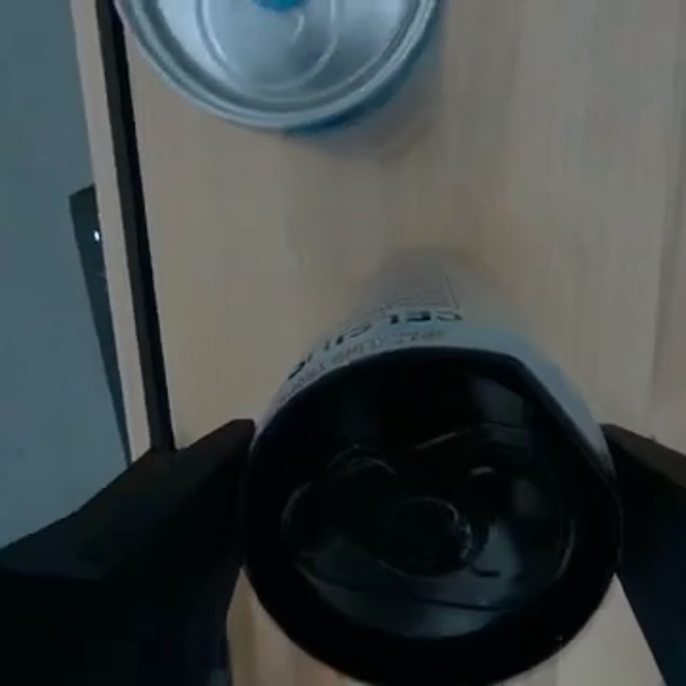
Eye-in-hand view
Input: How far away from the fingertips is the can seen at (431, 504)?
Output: 2.4 centimeters
